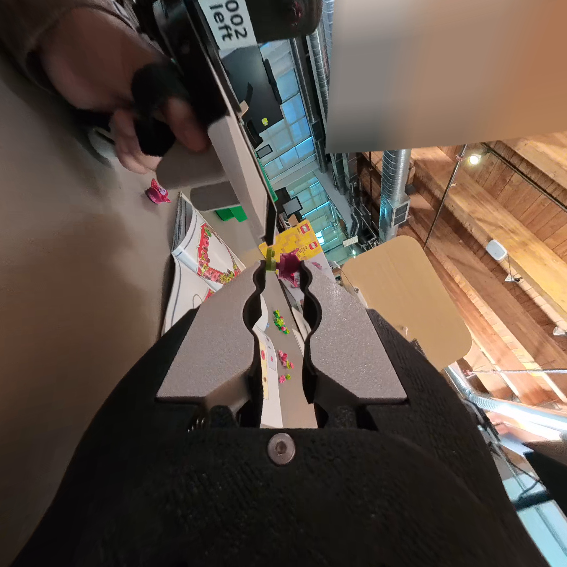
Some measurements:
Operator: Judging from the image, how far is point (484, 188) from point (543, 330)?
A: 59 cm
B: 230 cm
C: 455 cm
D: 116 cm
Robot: B: 230 cm
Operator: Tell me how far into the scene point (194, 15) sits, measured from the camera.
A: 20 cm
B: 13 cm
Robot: B: 13 cm
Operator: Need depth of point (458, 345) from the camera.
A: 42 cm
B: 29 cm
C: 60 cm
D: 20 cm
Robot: C: 60 cm
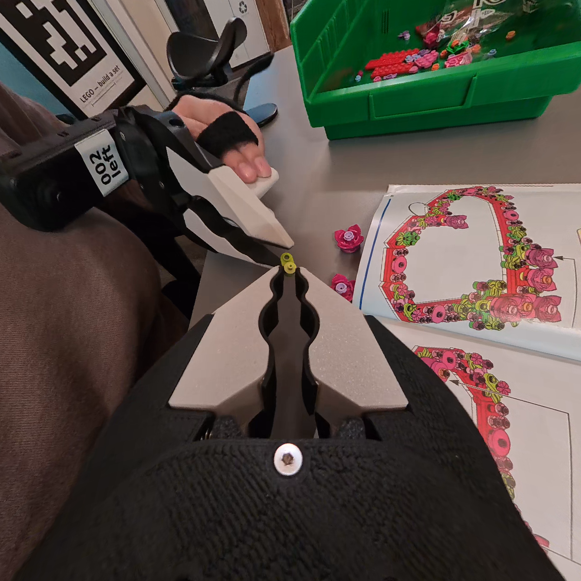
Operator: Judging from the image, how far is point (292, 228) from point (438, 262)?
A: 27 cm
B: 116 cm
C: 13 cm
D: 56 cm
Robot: C: 13 cm
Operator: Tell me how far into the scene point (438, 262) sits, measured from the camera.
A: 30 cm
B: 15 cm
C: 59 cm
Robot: B: 15 cm
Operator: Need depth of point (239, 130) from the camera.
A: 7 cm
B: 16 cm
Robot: B: 16 cm
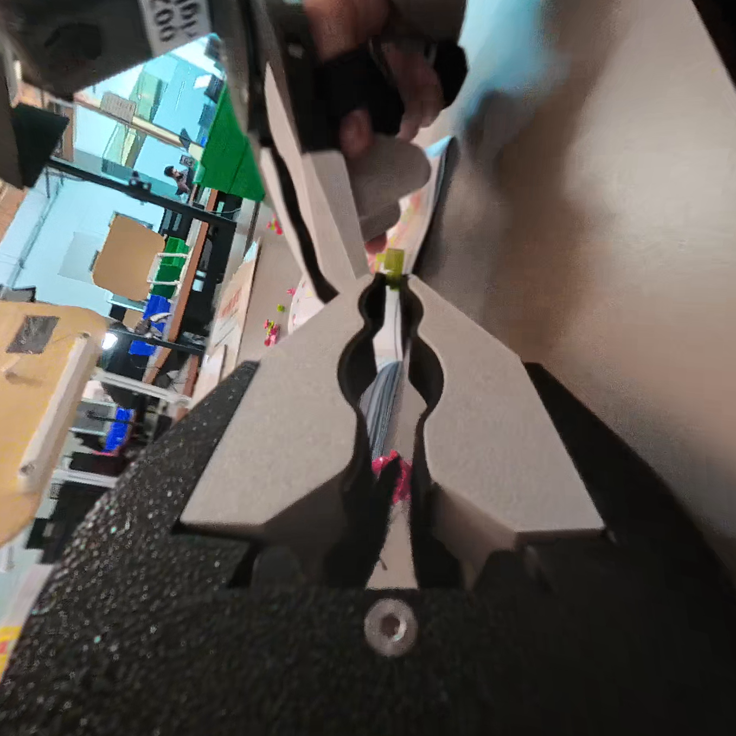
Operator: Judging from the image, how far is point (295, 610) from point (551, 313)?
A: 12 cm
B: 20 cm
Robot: A: 12 cm
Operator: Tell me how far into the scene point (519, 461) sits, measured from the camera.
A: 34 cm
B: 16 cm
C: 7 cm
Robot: C: 7 cm
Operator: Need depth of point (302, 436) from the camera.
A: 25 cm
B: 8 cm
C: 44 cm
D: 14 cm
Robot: B: 8 cm
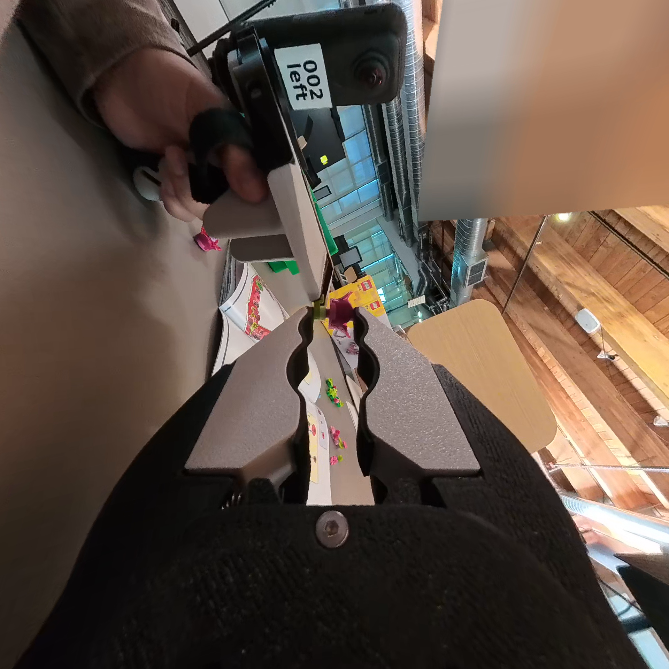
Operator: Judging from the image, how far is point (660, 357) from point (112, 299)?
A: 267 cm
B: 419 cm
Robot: B: 419 cm
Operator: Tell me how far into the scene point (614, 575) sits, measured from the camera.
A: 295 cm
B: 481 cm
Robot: B: 481 cm
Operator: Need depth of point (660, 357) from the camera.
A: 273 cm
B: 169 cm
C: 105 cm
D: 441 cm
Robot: A: 273 cm
